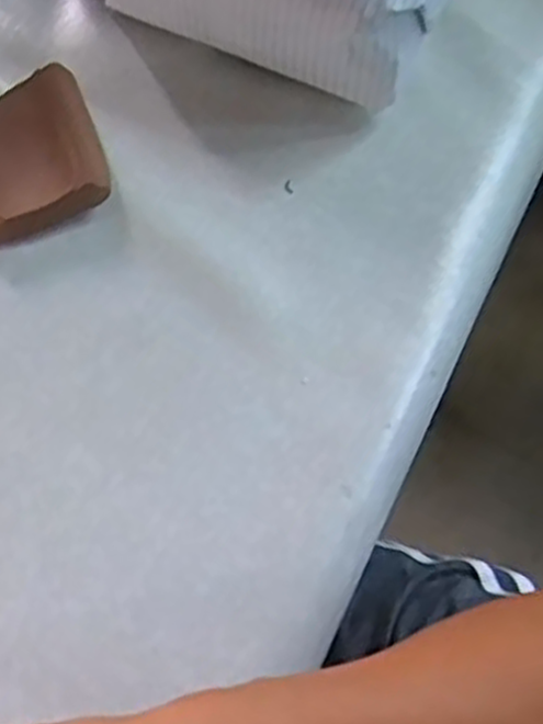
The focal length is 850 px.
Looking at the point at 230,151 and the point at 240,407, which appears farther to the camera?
the point at 230,151

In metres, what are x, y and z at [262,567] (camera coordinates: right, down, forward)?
(-0.005, 0.089, 0.386)

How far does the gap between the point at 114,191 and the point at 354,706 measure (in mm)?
276

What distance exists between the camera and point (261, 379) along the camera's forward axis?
423 mm

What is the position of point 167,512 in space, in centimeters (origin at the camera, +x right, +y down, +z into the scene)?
(-4.8, 6.8, 39.3)

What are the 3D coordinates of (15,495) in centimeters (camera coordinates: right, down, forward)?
(-11.9, 6.2, 39.7)

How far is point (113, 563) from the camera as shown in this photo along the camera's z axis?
0.38 metres

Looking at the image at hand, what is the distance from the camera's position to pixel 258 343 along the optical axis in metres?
0.43

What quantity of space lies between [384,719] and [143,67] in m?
0.37

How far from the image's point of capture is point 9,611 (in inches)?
14.81

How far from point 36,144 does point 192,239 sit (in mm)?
101

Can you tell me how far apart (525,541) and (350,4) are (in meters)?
1.11

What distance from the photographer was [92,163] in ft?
1.45

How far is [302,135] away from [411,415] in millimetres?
170

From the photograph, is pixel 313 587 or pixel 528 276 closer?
pixel 313 587

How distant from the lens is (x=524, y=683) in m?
0.34

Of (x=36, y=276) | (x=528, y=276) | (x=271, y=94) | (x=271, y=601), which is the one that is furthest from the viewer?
(x=528, y=276)

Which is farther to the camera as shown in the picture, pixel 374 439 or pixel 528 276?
pixel 528 276

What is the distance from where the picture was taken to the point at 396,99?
48.3 centimetres

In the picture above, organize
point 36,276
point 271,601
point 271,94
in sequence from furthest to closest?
point 271,94 → point 36,276 → point 271,601

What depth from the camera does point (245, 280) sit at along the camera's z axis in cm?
44.5

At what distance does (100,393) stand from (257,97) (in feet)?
0.67

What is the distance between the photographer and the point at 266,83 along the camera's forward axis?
19.33 inches
